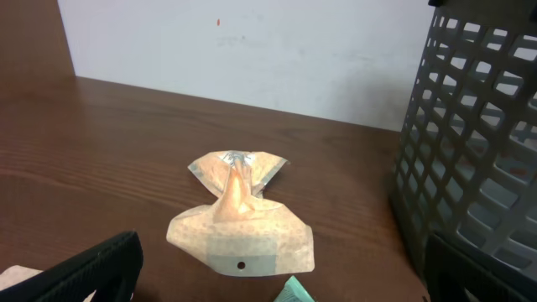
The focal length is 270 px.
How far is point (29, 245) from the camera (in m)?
0.264
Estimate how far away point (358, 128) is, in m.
0.589
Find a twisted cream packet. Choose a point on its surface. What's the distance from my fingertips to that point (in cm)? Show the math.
Where the fingertips would meet: pixel (267, 247), depth ≈ 9.5 cm
Twisted cream packet: pixel (243, 234), depth ≈ 26.0 cm
Forward = object depth − fingertip depth = 26.0 − 9.5 = 16.5 cm
Right of the fingertips ≈ -2.4 cm
Down from the fingertips ≈ 4.6 cm
Distance = √(forward² + right² + down²) = √(16.5² + (-2.4)² + 4.6²) = 17.3 cm
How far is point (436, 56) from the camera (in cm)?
27.7
